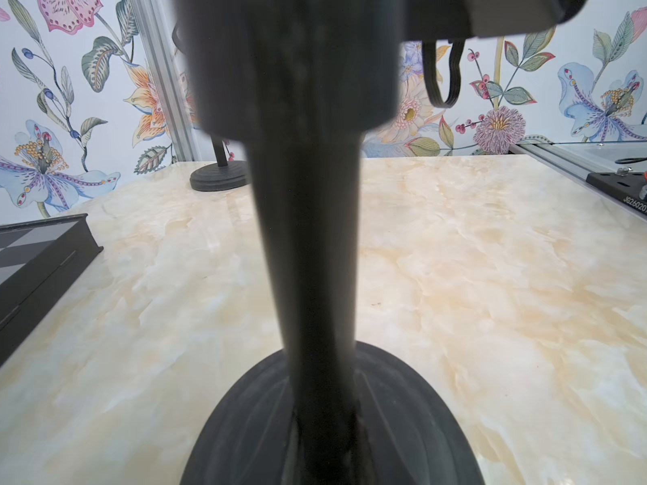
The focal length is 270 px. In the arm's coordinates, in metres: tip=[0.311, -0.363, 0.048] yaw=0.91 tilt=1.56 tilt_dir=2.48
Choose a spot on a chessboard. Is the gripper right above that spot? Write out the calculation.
Chessboard: at (12, 266)
Going straight down, the gripper lands at: (336, 465)
Gap right in the image ≈ -0.227 m
Gap up in the image ≈ 0.103 m
Image right, in the arm's axes = (cos(yaw), sin(yaw)) = (cos(0.91), sin(0.91)) = (0.614, 0.790)
Image up, in the arm's axes = (-sin(yaw), cos(yaw)) = (-0.790, 0.614)
Move = gap right * image right + gap up * image up = -0.227 * (0.614, 0.790) + 0.103 * (-0.790, 0.614) = (-0.221, -0.116) m
New position = tip + move = (0.311, -0.363) + (-0.221, -0.116) = (0.090, -0.479) m
Distance to move = sqrt((-0.221)^2 + (-0.116)^2) = 0.250 m
Lined up (within 0.02 m)? 0.250 >= 0.02, so no
